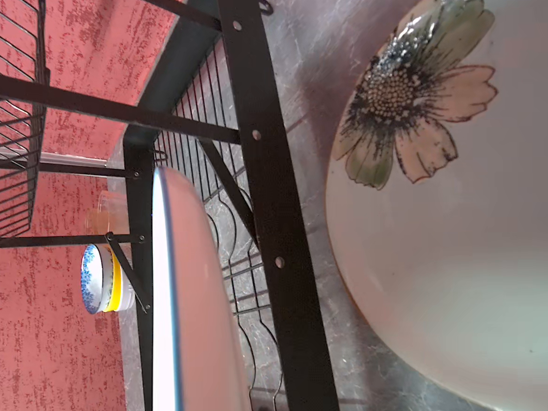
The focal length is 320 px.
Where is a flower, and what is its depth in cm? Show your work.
Position in the image: (415, 91)
Edge pixels: (371, 60), (467, 120)
Apparent span = √((467 − 371)² + (120 − 60)²) = 113 px
Physical span ≈ 6.3 cm
Distance from the camera = focal length × physical span / apparent span = 320 × 6.3 / 113 = 17.8 cm
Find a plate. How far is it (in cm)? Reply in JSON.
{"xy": [506, 173], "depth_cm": 15.2}
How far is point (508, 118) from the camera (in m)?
0.15
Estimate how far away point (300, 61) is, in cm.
27.7
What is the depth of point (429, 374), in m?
0.17
